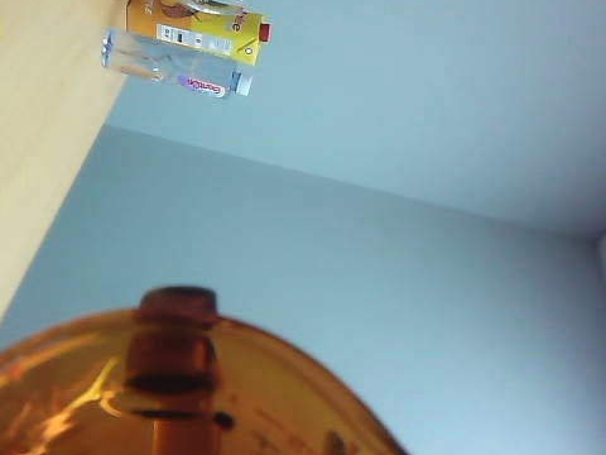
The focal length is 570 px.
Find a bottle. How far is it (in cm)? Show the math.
Position in the image: (130, 53)
Endpoints: (171, 83), (180, 47)
Apparent size = sqrt((180 - 171)**2 + (83 - 47)**2) = 37 px
True size ~ 5.9 cm
Depth = focal length * true size / apparent size = 570 * 5.9 / 37 = 90.9 cm
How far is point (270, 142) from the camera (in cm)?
264.0
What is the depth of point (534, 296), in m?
2.485
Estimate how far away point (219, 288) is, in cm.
223.9
